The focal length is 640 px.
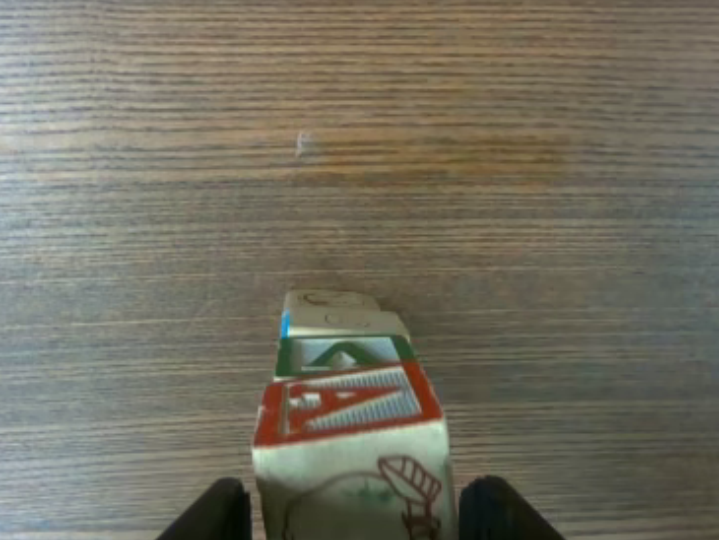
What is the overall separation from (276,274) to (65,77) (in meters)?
0.088

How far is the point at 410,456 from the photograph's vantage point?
0.096m

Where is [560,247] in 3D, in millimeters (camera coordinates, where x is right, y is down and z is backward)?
(67, -7, -214)

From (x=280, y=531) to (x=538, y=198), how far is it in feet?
0.494

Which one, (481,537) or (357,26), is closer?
(481,537)

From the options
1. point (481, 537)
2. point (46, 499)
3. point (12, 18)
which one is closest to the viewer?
point (481, 537)

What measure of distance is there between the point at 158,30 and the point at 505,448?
0.178 meters

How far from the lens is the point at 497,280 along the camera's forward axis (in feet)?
0.703

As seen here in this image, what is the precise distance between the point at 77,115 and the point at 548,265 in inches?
6.22

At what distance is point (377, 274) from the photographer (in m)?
0.211

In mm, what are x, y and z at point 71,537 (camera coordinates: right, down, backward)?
(-100, 93, -219)

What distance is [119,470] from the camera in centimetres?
21.6

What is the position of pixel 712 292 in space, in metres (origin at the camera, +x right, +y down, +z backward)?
(0.123, 0.008, -0.220)

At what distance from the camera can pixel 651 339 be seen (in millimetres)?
221

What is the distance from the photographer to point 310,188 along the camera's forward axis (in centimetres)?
20.6

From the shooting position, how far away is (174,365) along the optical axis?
21.2 cm

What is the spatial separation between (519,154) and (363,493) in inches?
5.64

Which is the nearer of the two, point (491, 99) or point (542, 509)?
point (491, 99)

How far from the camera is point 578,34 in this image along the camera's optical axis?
0.204 m

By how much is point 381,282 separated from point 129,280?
8.2cm

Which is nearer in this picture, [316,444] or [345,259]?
[316,444]

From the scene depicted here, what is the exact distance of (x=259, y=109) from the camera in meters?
0.201

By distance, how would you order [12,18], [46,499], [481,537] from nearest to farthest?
[481,537] < [12,18] < [46,499]
